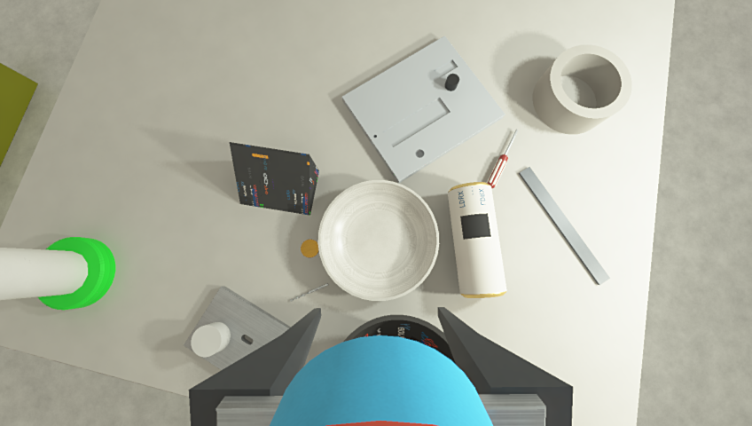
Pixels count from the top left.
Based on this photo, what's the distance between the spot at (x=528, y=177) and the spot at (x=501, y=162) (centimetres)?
4

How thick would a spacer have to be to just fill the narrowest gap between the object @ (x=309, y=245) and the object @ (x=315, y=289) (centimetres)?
4

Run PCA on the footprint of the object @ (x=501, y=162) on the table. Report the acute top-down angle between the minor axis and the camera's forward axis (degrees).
62

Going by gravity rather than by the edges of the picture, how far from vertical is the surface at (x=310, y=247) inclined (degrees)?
90

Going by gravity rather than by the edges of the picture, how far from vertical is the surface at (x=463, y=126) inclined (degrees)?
90

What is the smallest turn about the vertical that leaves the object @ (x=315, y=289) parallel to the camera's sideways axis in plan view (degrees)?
23

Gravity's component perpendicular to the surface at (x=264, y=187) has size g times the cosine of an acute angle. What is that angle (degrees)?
46

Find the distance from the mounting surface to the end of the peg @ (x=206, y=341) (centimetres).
2

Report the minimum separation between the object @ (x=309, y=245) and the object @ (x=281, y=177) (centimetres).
3

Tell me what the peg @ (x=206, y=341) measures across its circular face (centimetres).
3

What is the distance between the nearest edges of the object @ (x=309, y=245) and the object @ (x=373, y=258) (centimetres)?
2

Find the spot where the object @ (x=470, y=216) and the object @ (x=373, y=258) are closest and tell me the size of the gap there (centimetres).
2

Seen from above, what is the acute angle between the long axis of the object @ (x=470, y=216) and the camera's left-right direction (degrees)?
85

